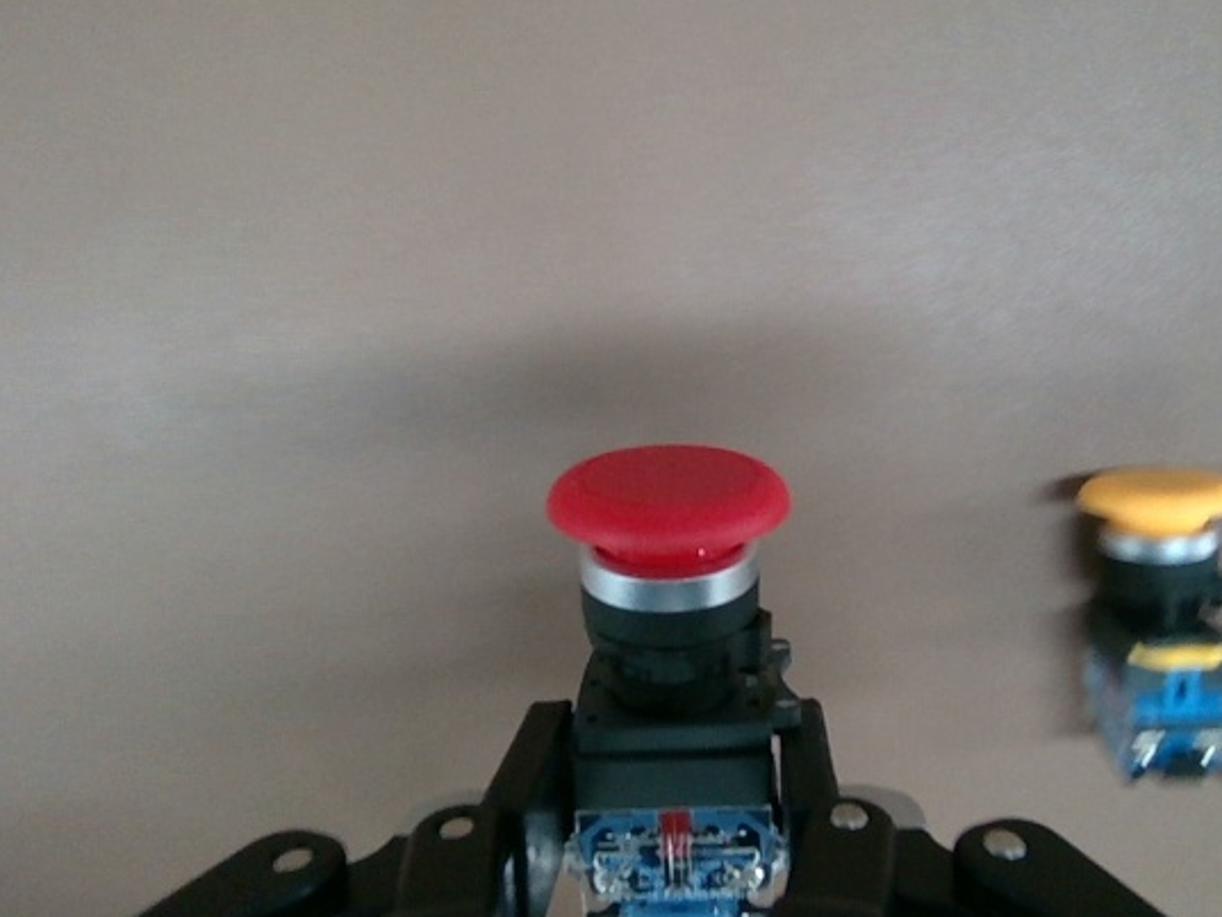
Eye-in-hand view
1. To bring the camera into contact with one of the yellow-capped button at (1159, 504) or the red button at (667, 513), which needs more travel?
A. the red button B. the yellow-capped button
B
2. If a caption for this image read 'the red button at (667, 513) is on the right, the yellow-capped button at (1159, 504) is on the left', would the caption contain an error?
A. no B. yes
B
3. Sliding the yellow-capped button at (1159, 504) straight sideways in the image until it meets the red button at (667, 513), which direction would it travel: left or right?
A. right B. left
B
